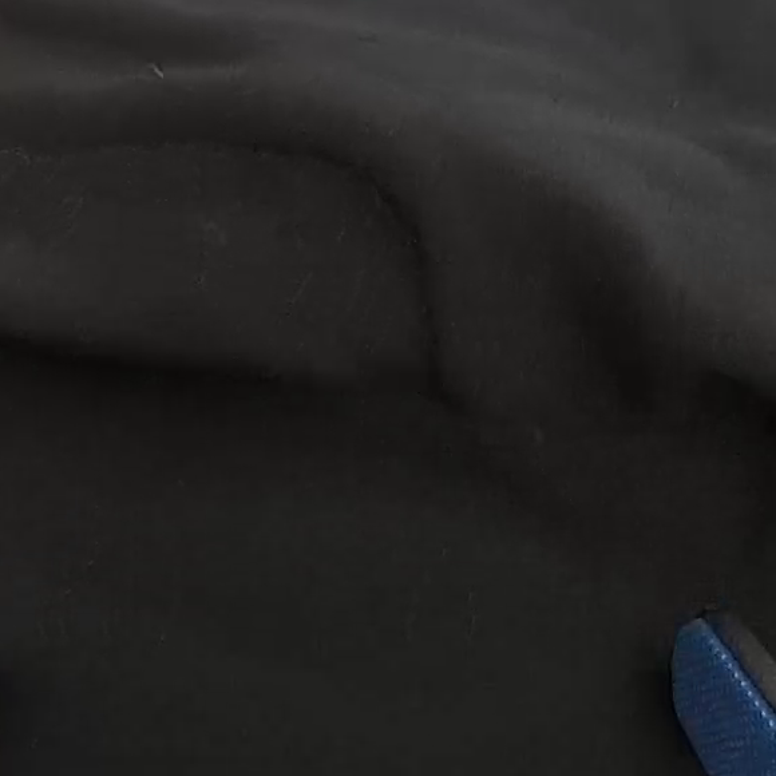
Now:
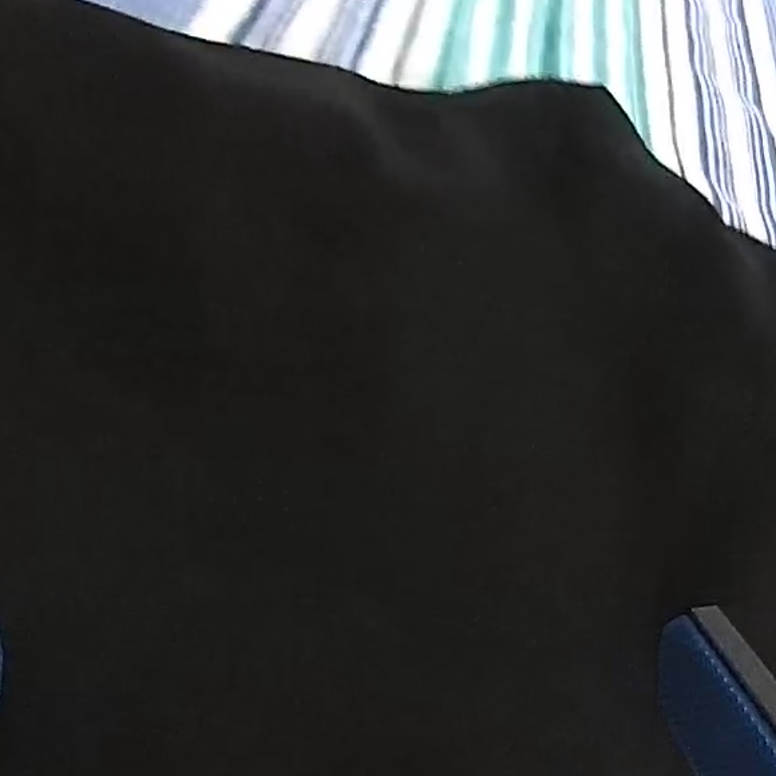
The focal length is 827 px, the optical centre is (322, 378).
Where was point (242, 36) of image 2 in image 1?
hidden
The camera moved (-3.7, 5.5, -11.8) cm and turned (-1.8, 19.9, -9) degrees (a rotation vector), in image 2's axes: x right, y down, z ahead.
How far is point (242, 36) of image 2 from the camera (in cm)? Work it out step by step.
Match in image 1: hidden, so can't triangulate
Estimated depth ~ 25.7 cm
